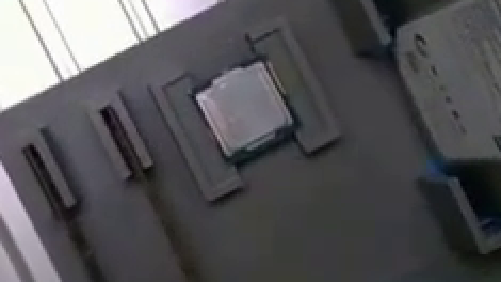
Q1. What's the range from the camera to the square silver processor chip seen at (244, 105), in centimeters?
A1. 35.6 centimeters

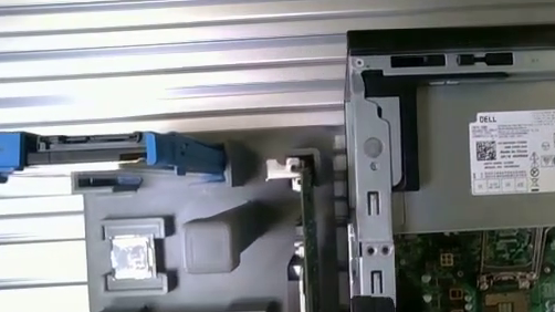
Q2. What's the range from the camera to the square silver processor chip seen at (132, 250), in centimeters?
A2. 36.1 centimeters

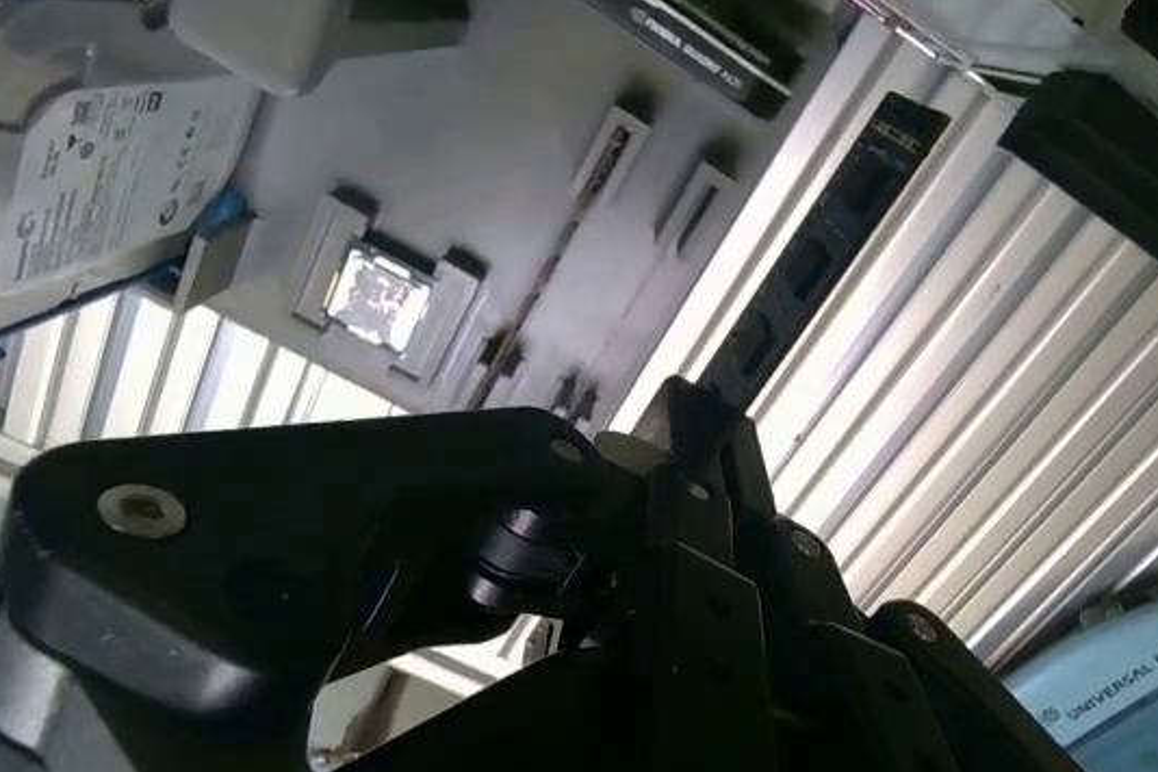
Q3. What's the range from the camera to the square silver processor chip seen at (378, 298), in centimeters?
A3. 33.4 centimeters

